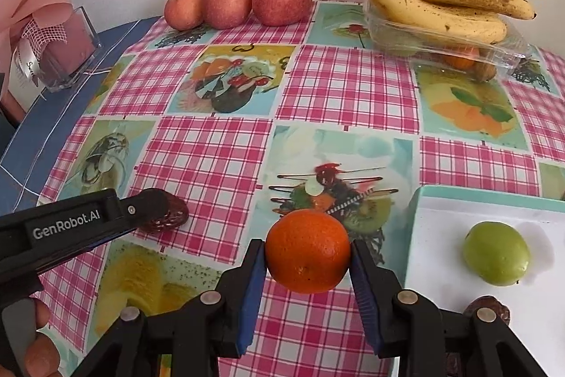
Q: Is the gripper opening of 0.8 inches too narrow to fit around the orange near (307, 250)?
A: yep
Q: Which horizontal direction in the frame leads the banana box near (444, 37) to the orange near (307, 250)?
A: left
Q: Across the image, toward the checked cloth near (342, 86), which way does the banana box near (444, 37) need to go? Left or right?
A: left
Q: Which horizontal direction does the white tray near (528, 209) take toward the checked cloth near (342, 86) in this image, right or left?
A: left
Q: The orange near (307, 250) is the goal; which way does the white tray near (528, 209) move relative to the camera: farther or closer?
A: closer
